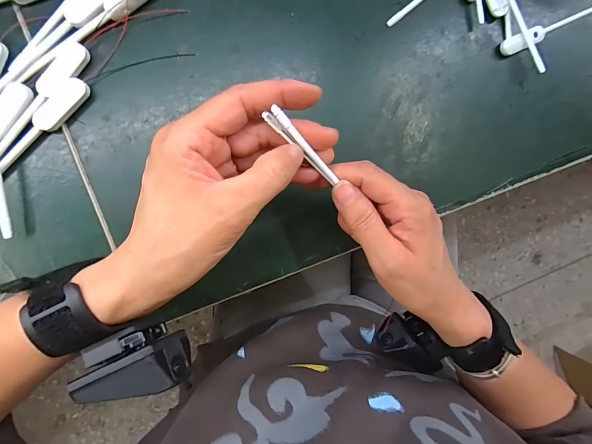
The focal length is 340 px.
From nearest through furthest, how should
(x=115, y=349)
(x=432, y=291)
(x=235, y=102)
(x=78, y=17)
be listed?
1. (x=235, y=102)
2. (x=115, y=349)
3. (x=432, y=291)
4. (x=78, y=17)

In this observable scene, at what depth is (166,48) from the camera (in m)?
0.263

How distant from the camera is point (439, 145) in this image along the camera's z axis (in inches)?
11.54

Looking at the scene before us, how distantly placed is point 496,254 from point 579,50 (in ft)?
3.058

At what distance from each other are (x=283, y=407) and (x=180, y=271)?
0.147 m

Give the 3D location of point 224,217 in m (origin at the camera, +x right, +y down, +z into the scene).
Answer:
(-0.035, -0.003, 0.168)

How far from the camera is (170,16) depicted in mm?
260

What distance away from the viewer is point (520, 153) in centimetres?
30.1

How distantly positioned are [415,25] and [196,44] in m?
0.186

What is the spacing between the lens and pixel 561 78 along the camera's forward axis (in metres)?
0.301

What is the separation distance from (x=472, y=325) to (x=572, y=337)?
4.183ft

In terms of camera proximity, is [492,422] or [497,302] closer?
[492,422]

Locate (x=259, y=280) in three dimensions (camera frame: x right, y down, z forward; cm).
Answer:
(-3.0, 4.8, 28.4)

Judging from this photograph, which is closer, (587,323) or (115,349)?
(115,349)

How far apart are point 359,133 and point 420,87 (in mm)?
67

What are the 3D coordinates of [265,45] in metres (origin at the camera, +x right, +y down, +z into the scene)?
(-0.025, -0.145, 0.274)

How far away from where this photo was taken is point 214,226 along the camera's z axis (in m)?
0.168

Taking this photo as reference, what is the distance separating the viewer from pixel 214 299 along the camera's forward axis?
280 mm

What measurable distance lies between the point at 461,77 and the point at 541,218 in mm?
1062

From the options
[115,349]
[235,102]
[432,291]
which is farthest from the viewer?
[432,291]

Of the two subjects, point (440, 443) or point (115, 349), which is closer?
point (115, 349)

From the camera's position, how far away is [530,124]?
0.301 metres

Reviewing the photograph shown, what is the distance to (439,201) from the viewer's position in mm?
298
